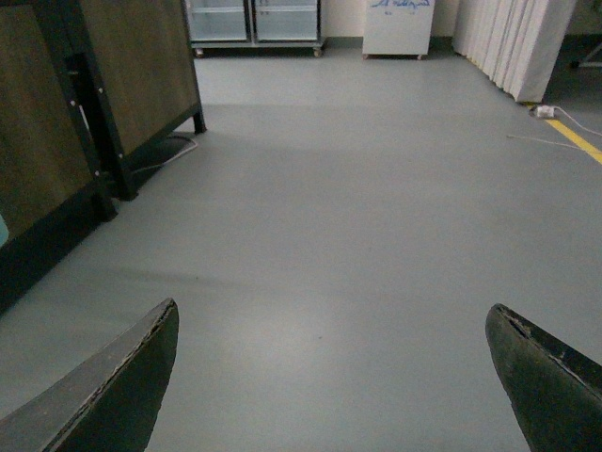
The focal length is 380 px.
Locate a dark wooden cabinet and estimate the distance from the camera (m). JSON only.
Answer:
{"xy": [103, 85], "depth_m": 1.092}

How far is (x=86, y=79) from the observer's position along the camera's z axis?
1038 millimetres

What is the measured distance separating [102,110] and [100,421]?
122.1 cm

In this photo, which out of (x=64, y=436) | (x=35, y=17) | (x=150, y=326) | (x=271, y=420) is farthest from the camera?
(x=35, y=17)

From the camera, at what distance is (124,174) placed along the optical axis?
3.991 ft

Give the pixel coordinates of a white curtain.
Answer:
(514, 37)

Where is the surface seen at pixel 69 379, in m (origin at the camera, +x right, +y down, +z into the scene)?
(-0.043, 0.028, 0.069)

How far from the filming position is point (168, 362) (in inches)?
3.61

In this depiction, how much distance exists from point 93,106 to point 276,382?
3.081ft

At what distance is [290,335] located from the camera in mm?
759

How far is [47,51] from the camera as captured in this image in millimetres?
906

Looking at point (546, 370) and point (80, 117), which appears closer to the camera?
point (546, 370)

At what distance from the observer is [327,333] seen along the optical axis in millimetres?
759

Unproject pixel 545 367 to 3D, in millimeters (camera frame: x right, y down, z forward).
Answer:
(51, 29, 78)

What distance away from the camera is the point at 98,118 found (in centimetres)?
109.9

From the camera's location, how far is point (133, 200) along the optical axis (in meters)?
1.25

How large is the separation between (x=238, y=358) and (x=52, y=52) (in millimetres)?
874

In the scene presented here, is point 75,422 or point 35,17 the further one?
point 35,17
